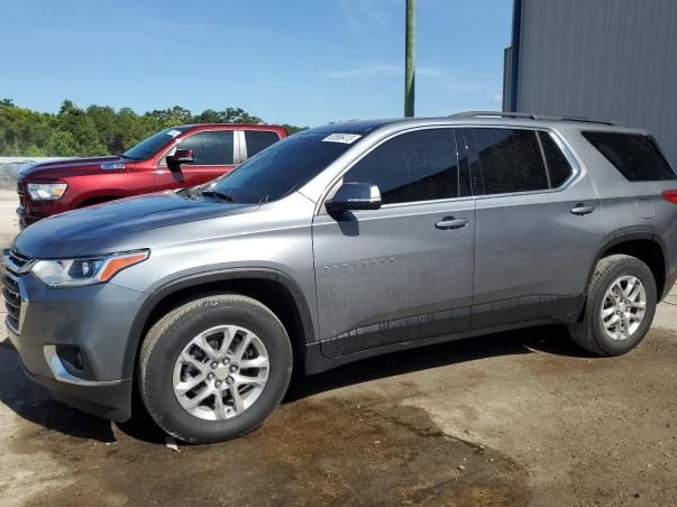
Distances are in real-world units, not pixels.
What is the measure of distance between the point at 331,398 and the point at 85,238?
1.86m

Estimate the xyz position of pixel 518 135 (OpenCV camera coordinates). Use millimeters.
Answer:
(1277, -842, 4593)

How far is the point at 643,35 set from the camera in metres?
11.0

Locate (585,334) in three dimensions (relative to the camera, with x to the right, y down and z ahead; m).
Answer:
(1.87, 0.62, 4.91)

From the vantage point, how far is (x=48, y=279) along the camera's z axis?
10.8 feet

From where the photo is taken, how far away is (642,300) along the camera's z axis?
16.8 ft

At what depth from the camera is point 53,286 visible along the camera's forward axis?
128 inches

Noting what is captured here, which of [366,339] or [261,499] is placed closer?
[261,499]

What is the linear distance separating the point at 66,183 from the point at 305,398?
466 cm

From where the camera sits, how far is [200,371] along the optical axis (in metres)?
3.45

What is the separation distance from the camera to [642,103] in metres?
11.1

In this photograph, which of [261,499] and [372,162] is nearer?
[261,499]

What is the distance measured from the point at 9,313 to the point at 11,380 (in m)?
1.11

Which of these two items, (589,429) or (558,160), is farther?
(558,160)

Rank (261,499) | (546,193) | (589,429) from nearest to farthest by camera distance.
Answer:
(261,499) < (589,429) < (546,193)

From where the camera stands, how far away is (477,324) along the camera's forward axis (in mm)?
4328

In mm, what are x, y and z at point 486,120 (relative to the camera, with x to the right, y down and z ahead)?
(1032, -926, 4499)

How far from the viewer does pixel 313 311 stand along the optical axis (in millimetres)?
3695

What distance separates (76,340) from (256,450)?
1107 mm

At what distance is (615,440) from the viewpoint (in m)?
3.63

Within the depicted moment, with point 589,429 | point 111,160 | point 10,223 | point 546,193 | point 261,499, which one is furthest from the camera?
point 10,223

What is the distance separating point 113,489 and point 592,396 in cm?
299

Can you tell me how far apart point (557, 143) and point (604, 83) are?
8.03 m
